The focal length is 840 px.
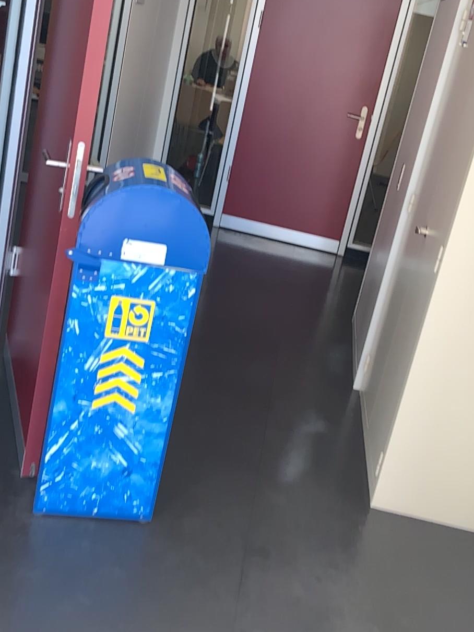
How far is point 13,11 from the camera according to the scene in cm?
306

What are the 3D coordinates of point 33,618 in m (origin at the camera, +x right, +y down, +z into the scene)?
(-0.52, 0.78, 2.25)

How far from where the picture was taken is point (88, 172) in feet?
8.00

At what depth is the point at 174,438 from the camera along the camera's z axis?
326 cm

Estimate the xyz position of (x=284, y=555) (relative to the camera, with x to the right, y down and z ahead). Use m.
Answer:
(0.15, 0.76, 2.69)

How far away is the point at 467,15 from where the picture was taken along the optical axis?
121 inches

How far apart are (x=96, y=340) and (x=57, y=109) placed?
0.76 meters

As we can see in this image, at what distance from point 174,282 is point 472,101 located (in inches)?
47.3

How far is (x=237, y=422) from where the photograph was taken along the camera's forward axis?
3.47 m

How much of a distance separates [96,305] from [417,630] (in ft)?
4.38

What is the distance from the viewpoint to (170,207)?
2.37m

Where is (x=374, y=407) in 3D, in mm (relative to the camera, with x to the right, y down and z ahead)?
(586, 389, 3571)

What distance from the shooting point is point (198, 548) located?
265cm

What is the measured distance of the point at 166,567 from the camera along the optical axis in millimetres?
2531

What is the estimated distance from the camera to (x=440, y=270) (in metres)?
2.79

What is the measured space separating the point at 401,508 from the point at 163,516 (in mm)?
887
